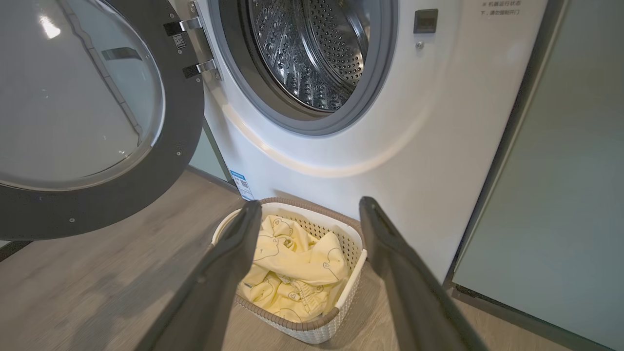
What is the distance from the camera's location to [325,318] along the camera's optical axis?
0.362 metres

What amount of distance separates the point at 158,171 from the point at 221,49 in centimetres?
28.6

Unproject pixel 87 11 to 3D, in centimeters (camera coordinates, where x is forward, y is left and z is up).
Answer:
(35.3, 34.5, 28.1)

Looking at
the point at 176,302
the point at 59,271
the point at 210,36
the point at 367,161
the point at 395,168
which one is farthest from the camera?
the point at 59,271

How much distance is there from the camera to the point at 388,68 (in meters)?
0.302

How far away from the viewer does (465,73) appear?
24.0 cm

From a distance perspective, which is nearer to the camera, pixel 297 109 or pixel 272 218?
pixel 297 109

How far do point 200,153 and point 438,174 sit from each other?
735 millimetres

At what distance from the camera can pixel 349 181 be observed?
1.454 feet

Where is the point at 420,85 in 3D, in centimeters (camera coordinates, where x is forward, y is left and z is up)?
(28.9, -13.7, 13.0)

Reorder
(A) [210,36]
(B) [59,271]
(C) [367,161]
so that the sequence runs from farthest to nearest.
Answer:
(B) [59,271] > (A) [210,36] > (C) [367,161]

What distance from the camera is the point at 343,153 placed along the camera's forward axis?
0.433 meters

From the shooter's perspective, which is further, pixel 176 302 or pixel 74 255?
pixel 74 255

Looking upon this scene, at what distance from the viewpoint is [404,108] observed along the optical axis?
1.050 feet

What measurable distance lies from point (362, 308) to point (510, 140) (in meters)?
0.421

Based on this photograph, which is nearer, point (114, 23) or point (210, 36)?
point (114, 23)

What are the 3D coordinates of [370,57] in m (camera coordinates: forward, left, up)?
(0.305, -0.079, 0.173)

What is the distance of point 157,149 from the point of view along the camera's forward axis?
498 millimetres

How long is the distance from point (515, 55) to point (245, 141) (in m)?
0.502

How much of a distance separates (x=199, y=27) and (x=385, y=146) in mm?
418

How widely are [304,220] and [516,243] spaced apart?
392mm

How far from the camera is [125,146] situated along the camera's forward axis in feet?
1.519

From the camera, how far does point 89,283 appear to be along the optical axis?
0.688 m
